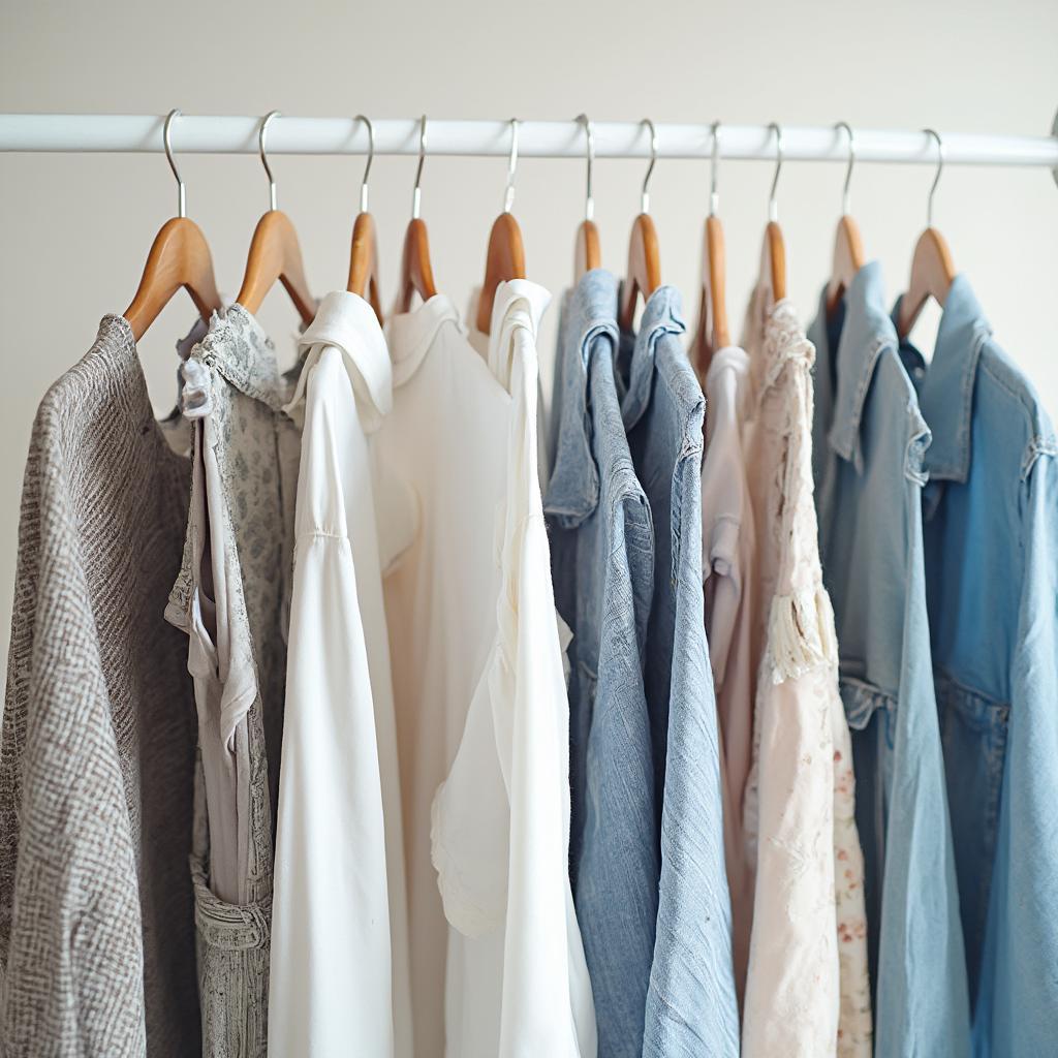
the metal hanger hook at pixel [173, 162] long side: 2.9 in
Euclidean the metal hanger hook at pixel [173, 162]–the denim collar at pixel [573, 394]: 12.8 in
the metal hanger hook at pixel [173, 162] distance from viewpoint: 37.8 in
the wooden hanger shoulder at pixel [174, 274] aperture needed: 2.2 in
